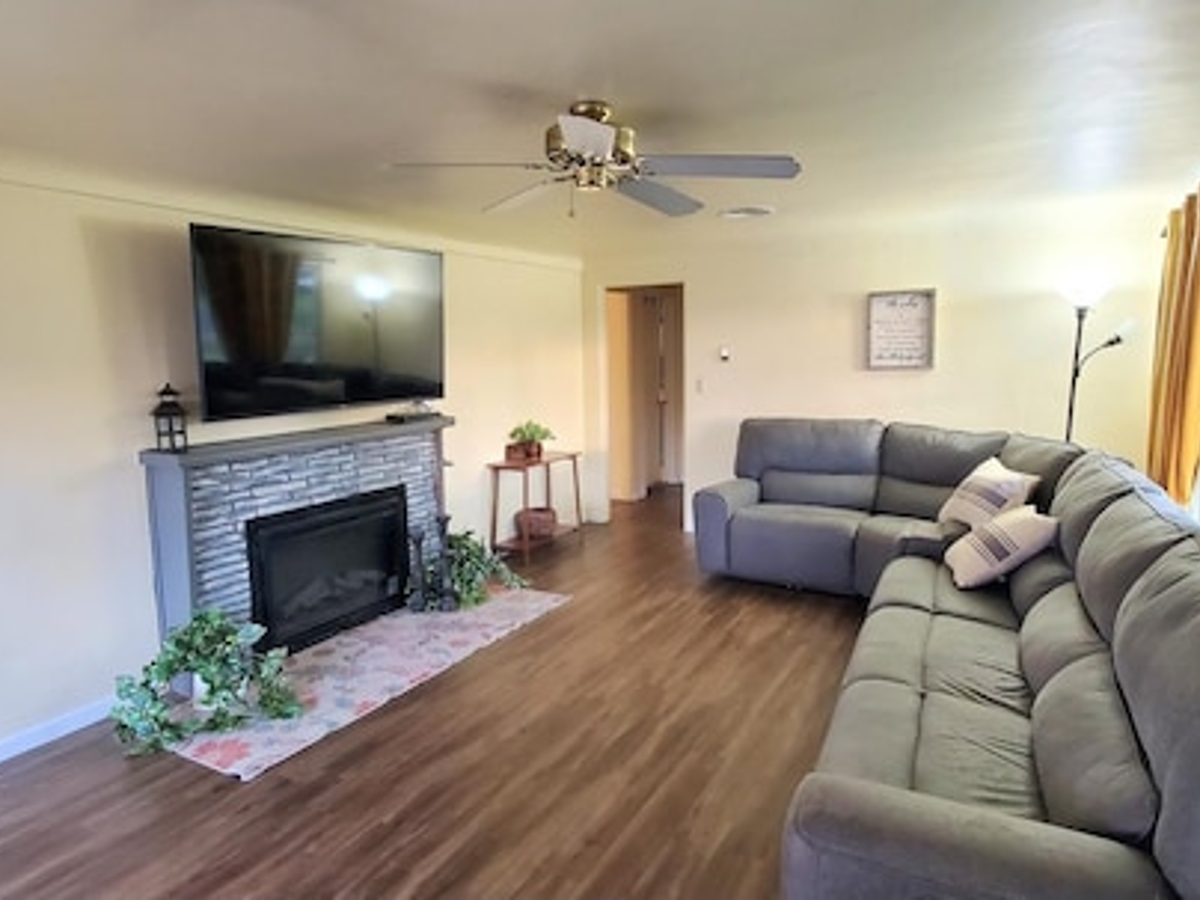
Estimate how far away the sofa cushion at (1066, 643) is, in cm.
232.8
